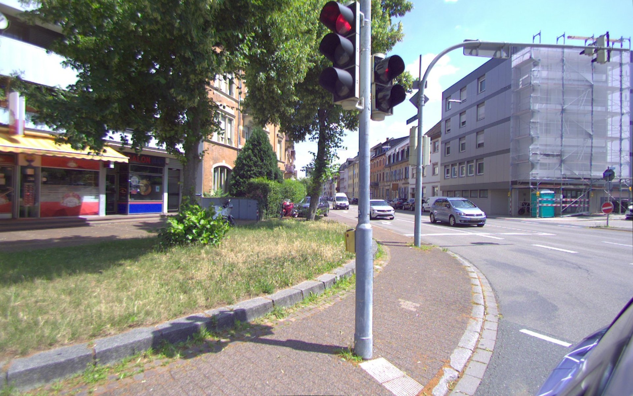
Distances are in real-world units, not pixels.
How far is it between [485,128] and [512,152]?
18.8ft

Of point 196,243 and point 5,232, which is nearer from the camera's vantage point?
point 196,243

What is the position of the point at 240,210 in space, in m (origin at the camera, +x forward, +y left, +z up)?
(18.84, 4.11, -0.89)

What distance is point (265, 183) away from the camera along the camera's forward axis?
19.4m

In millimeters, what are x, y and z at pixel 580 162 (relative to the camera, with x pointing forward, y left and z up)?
(26401, -21649, 2432)

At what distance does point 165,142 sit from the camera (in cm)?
946

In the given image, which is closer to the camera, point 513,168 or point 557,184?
point 557,184

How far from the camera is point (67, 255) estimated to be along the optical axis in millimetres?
6239

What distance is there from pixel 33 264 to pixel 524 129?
32.6 m

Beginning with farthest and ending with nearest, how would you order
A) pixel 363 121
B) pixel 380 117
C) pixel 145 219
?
1. pixel 145 219
2. pixel 380 117
3. pixel 363 121

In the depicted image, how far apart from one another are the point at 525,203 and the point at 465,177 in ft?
25.4

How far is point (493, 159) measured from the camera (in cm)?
3144

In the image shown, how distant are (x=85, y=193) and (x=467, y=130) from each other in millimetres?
35577

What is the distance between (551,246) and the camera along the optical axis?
10.0 meters

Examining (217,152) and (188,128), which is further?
(217,152)

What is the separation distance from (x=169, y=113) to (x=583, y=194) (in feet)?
113

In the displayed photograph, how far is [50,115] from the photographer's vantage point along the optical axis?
16.8 feet

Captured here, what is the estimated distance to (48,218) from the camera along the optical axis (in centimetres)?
1364

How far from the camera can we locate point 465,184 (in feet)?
119

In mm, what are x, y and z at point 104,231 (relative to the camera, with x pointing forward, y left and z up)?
(12142, 7724, -1344)

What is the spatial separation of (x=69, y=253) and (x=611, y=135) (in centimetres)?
3601

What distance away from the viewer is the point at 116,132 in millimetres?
6677

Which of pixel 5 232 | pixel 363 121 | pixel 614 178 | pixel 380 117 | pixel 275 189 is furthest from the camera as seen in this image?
pixel 614 178
